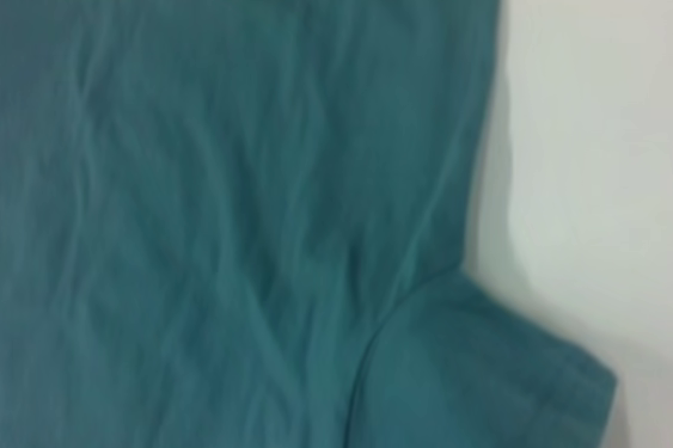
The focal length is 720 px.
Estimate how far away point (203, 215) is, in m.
0.399
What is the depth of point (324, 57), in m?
0.400
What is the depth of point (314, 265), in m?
0.364
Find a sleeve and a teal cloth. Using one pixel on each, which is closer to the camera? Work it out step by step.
Sleeve: pixel (478, 415), depth: about 31.4 cm
Teal cloth: pixel (239, 342), depth: about 36.8 cm
Compare the depths: 31.4 < 36.8
Answer: sleeve
